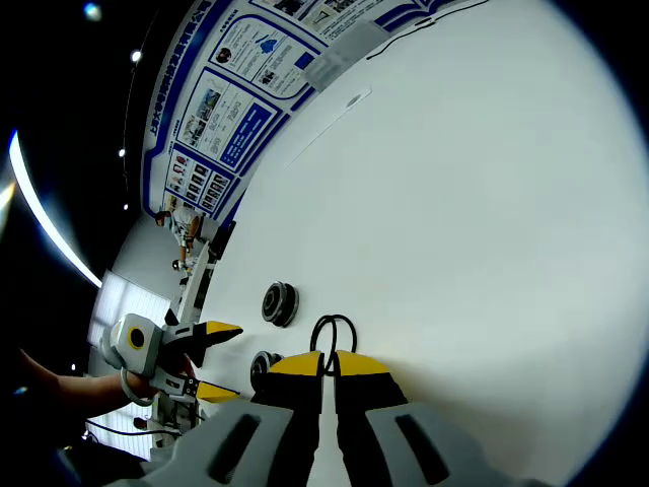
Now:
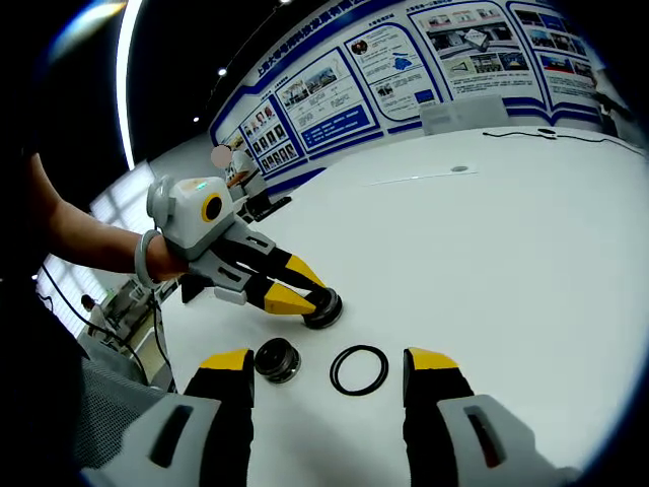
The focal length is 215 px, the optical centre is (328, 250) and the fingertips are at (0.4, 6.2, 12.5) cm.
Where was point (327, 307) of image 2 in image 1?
[278, 303]
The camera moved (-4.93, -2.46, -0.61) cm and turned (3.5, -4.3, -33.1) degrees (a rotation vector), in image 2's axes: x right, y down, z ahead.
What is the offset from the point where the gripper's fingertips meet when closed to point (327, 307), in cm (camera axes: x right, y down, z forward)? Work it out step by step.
Match in image 1: (278, 303)
Lens distortion: small
Corrected for the turn = (278, 303) rotated by (-3.5, 4.3, 33.1) degrees = (269, 284)
Shift in x = 269 - 327 = -58 px
Pixels from centre = 269 - 328 = -59 px
Depth = (focal length · move right - pixels from centre · move ahead) / shift = (215 · (-4.93) - (-59) · (-0.61)) / (-58) = (-1059.95 - 35.99) / (-58) = -1095.94 / (-58) = 18.9 cm
Right of the camera = (x - centre x) · depth / focal length = (327 - 328) · 18.9 / 215 = -0.1 cm
Down from the camera = (y - centre y) · depth / focal length = (307 - 250) · 18.9 / 215 = 5.0 cm
Offset = (right, down, depth) - fingertips = (-0.1, 5.0, 18.9) - (0.4, 6.2, 12.5) = (-0.5, -1.2, 6.4) cm
Would closing now pinch that exact spot? no
